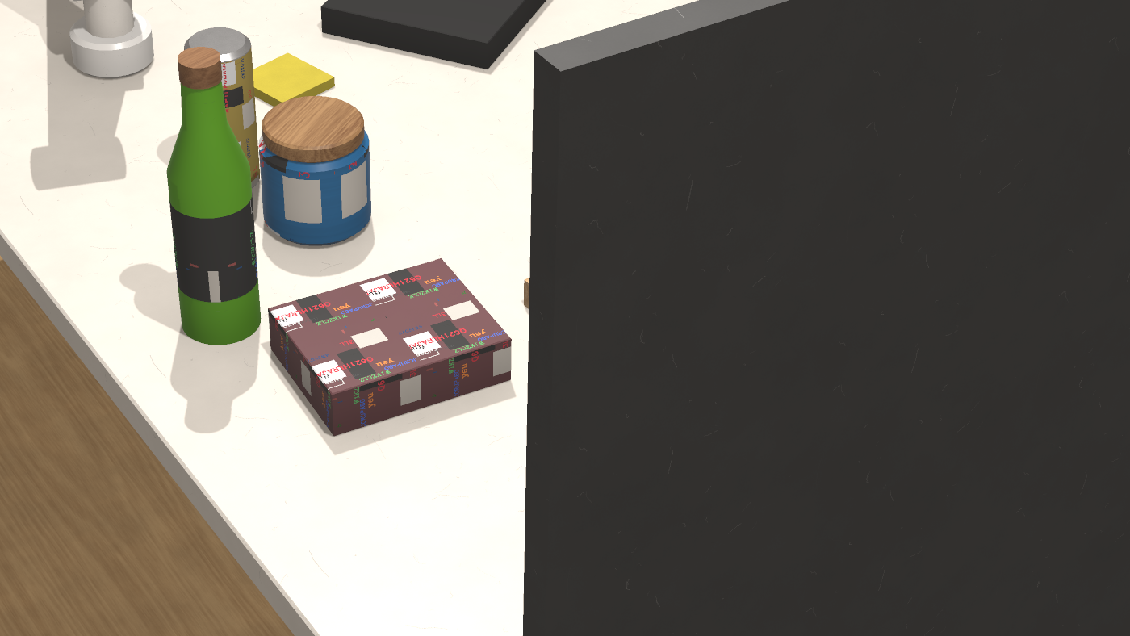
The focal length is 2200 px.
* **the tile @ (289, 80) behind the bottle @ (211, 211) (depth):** 0.37 m
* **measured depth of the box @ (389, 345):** 1.60 m
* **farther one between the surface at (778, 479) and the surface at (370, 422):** the surface at (370, 422)
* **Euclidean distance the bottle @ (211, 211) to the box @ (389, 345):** 0.16 m
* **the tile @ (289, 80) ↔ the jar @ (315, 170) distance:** 0.26 m
